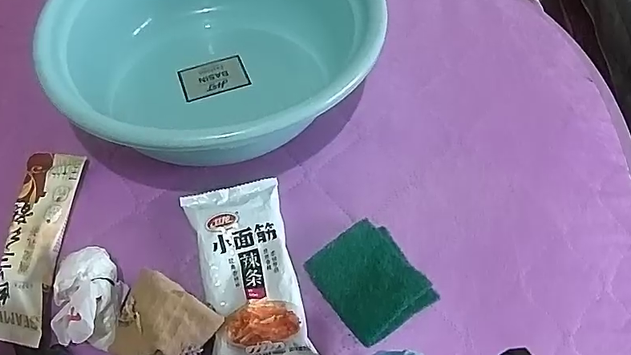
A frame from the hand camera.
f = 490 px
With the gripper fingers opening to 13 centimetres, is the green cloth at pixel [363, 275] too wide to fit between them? No.
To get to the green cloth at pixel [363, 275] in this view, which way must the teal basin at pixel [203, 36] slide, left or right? Right.
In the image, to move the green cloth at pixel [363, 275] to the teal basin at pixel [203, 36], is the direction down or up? Up.
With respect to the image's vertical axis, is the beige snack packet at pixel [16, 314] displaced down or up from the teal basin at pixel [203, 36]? Down.
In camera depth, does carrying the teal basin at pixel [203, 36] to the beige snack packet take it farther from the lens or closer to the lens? Closer.
